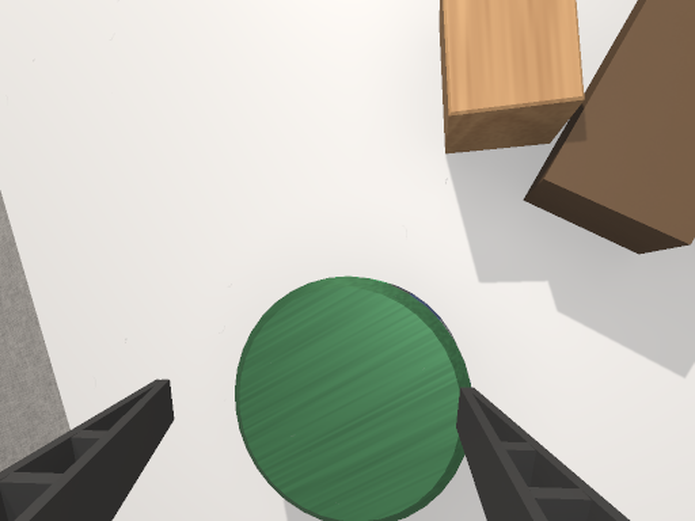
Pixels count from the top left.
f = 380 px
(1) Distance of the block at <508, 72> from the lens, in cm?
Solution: 12.4
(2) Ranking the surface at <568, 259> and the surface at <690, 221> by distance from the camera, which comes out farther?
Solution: surface at <568, 259>
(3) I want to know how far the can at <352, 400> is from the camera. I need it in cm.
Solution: 12.9
